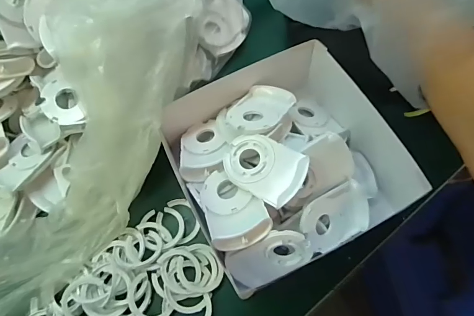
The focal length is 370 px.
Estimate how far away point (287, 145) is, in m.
0.36
